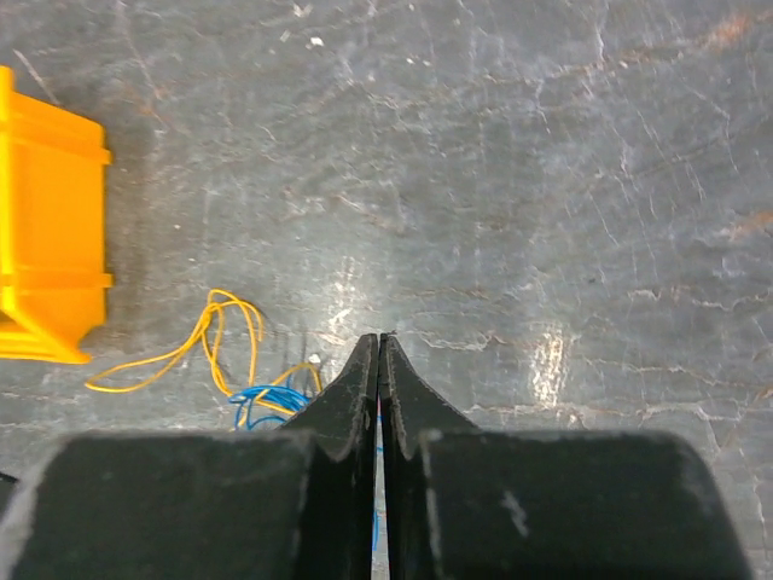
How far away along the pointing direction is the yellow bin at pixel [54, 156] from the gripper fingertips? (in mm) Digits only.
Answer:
177
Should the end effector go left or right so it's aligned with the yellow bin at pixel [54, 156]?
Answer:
left
